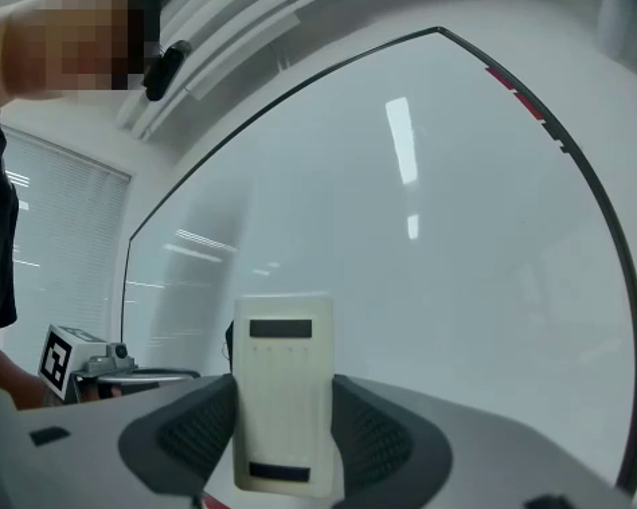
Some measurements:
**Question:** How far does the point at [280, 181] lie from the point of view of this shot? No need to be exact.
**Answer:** Approximately 32 centimetres.

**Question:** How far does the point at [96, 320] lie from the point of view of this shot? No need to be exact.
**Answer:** Approximately 66 centimetres.

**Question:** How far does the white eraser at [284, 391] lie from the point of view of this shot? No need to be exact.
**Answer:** Approximately 9 centimetres.

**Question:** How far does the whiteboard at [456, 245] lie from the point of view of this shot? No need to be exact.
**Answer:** Approximately 19 centimetres.

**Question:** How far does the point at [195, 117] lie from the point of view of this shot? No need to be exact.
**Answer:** Approximately 141 centimetres.

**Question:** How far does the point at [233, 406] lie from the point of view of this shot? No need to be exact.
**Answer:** Approximately 8 centimetres.

